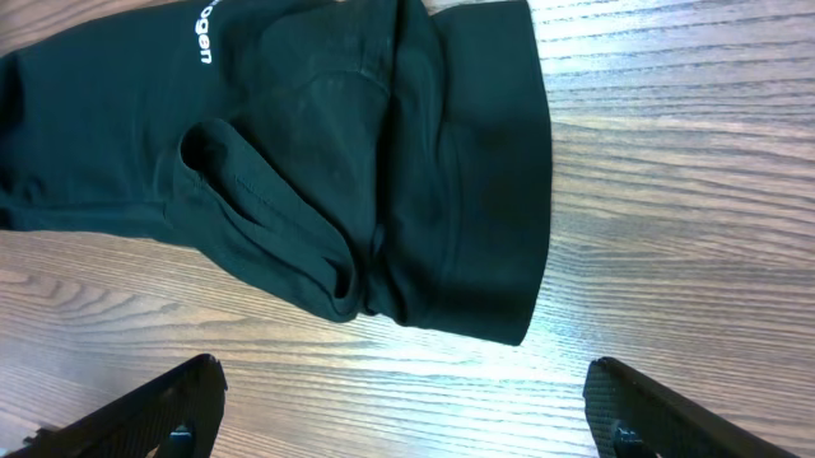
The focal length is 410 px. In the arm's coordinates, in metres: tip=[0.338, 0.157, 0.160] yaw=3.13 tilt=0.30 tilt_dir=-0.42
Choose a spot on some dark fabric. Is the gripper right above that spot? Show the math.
Dark fabric: at (395, 183)
Where the gripper would land: (482, 205)
Error right in the picture ≈ -0.050 m
Error up in the picture ≈ 0.012 m
Picture right, in the arm's axes = (cos(yaw), sin(yaw)) = (cos(3.13), sin(3.13)) = (-1.000, 0.012)
Picture up, in the arm's axes = (-sin(yaw), cos(yaw)) = (-0.012, -1.000)
Move = error right × picture right + error up × picture up = -0.050 × (-1.000, 0.012) + 0.012 × (-0.012, -1.000) = (0.050, -0.013) m
Goal = tip + move = (0.338, 0.157) + (0.050, -0.013) = (0.388, 0.144) m
Distance to move = √(0.050² + (-0.013)²) = 0.052 m
Lined up (within 0.02 m)? 0.052 ≥ 0.02, so no
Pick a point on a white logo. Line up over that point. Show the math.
White logo: at (201, 24)
Where the gripper would land: (482, 205)
Error right in the picture ≈ -0.170 m
Error up in the picture ≈ 0.103 m
Picture right, in the arm's axes = (cos(yaw), sin(yaw)) = (cos(3.13), sin(3.13)) = (-1.000, 0.012)
Picture up, in the arm's axes = (-sin(yaw), cos(yaw)) = (-0.012, -1.000)
Move = error right × picture right + error up × picture up = -0.170 × (-1.000, 0.012) + 0.103 × (-0.012, -1.000) = (0.169, -0.105) m
Goal = tip + move = (0.338, 0.157) + (0.169, -0.105) = (0.507, 0.052) m
Distance to move = √(0.169² + (-0.105)²) = 0.199 m
Lined up already (within 0.02 m)? 0.199 ≥ 0.02, so no
